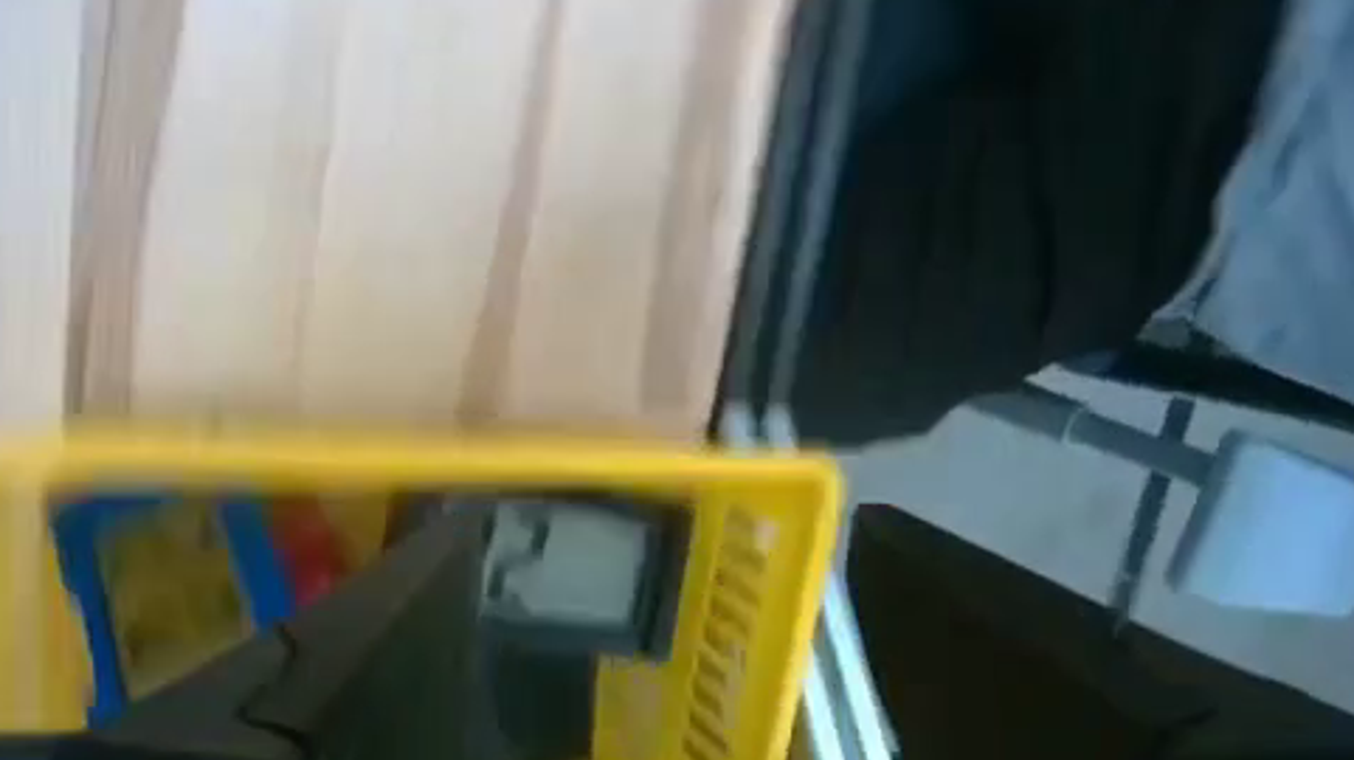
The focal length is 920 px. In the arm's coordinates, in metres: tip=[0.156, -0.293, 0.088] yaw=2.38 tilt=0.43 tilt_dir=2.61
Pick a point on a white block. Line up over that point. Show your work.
White block: pixel (575, 564)
Spot straight below the gripper: (443, 363)
Error right in the image ≈ 0.018 m
Error up in the image ≈ -0.039 m
Image right, in the arm's axes = (cos(yaw), sin(yaw)) = (cos(2.38), sin(2.38)) = (-0.724, 0.690)
Image up, in the arm's axes = (-sin(yaw), cos(yaw)) = (-0.690, -0.724)
Move = error right × image right + error up × image up = 0.018 × (-0.724, 0.690) + (-0.039) × (-0.690, -0.724) = (0.014, 0.041) m
Target = tip + move = (0.156, -0.293) + (0.014, 0.041) = (0.170, -0.252) m
Distance to move = √(0.014² + 0.041²) = 0.043 m
Lined up before moving (within 0.02 m)? 0.043 ≥ 0.02, so no
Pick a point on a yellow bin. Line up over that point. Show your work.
Yellow bin: pixel (364, 471)
Spot straight below the gripper: (443, 363)
Error right in the image ≈ -0.027 m
Error up in the image ≈ -0.006 m
Image right, in the arm's axes = (cos(yaw), sin(yaw)) = (cos(2.38), sin(2.38)) = (-0.724, 0.690)
Image up, in the arm's axes = (-sin(yaw), cos(yaw)) = (-0.690, -0.724)
Move = error right × image right + error up × image up = -0.027 × (-0.724, 0.690) + (-0.006) × (-0.690, -0.724) = (0.024, -0.014) m
Target = tip + move = (0.156, -0.293) + (0.024, -0.014) = (0.180, -0.307) m
Distance to move = √(0.024² + (-0.014)²) = 0.028 m
Lined up before moving (within 0.02 m)? 0.028 ≥ 0.02, so no
